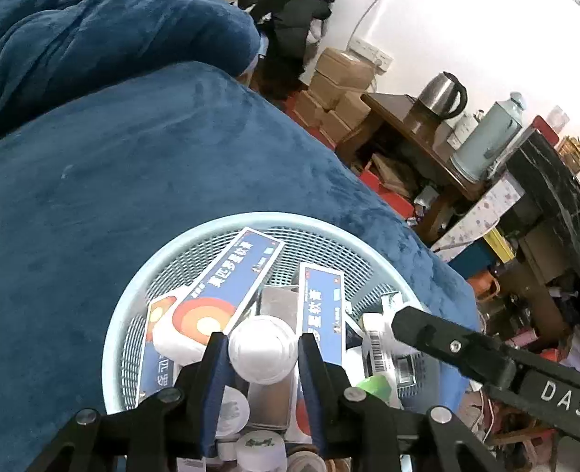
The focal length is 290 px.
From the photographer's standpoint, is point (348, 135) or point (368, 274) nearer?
point (368, 274)

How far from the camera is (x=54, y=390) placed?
0.561 ft

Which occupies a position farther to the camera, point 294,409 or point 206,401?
point 294,409

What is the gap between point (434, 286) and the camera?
355 millimetres

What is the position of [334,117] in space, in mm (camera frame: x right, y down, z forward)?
(244, -636, 1429)

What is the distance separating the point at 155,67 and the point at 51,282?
54.5 cm

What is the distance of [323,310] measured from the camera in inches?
8.05

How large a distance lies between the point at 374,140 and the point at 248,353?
1.40 m

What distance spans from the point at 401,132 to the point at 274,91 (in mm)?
946

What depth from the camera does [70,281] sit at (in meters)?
0.24

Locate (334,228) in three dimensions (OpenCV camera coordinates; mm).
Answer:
(43, -8, 277)

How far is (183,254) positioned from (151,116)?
347 mm

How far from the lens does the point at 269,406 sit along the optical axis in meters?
0.15

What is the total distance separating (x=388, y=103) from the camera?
3.419 feet

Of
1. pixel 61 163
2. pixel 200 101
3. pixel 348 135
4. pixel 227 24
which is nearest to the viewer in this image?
pixel 61 163

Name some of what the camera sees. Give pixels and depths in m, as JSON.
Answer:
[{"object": "pale blue basket", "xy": [118, 331], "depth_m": 0.169}, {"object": "small white cap", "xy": [263, 349], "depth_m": 0.115}, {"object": "dark blue blanket", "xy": [80, 181], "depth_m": 0.316}]

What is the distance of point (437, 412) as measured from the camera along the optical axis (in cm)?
6.4

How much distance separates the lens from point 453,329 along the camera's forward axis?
14.1 cm
